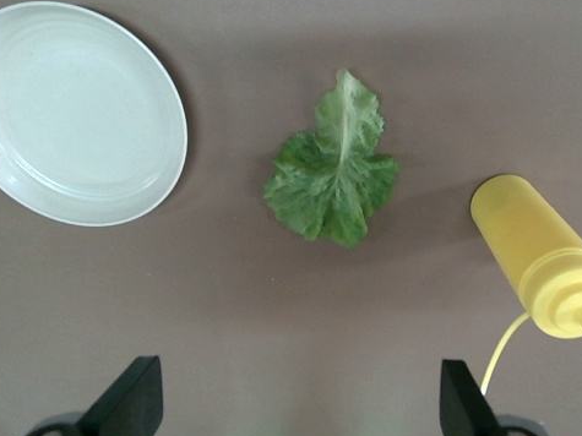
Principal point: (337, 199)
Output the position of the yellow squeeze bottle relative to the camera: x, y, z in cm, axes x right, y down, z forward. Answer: (14.8, 3.9, 34.0)
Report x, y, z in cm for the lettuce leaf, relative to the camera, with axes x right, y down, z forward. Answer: (-0.2, -3.1, 43.8)
